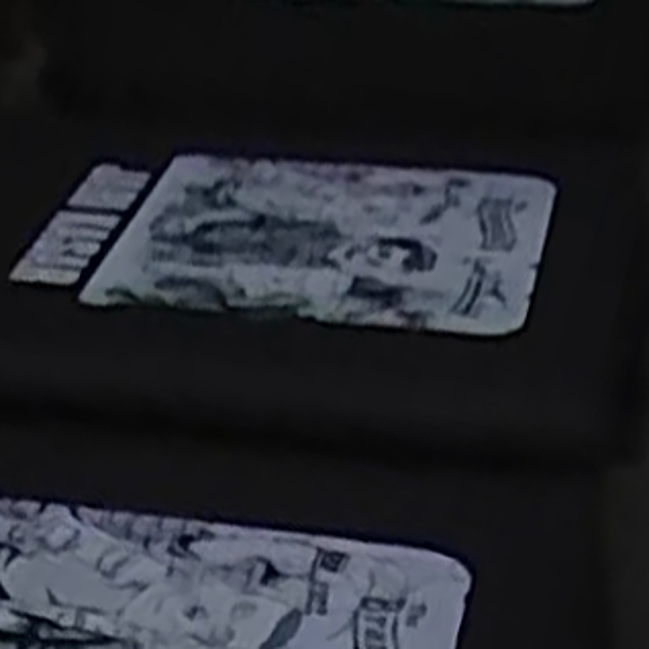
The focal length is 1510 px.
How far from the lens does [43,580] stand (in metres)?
0.80

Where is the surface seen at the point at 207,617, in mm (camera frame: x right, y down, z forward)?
(-60, 152, 777)

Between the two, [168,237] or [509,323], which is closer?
[509,323]

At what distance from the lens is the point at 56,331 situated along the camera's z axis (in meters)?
1.06

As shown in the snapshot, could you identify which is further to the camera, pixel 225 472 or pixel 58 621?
pixel 225 472

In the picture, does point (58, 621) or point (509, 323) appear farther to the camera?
point (509, 323)

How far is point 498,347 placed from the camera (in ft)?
3.45

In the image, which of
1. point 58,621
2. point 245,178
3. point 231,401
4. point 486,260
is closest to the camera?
point 58,621

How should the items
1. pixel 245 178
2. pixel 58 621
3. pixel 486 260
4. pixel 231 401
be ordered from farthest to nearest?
pixel 245 178, pixel 486 260, pixel 231 401, pixel 58 621

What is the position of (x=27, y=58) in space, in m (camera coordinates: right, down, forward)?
(-0.292, -0.262, 1.498)

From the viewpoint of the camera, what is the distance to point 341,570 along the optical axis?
807mm

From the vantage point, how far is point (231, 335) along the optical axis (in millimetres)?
1015

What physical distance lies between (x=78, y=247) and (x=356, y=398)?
0.27m

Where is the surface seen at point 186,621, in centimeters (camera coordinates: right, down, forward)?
(-7.1, 15.4, 77.3)

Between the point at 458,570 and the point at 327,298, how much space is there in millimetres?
317

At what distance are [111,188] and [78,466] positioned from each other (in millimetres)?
265

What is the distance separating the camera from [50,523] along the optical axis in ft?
2.78

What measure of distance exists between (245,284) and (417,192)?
0.599 ft

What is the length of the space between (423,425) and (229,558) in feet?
0.90

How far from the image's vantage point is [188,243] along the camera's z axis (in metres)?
1.17

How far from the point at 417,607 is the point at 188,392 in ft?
0.97

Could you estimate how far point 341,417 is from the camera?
1018 mm

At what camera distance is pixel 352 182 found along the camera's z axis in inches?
48.09
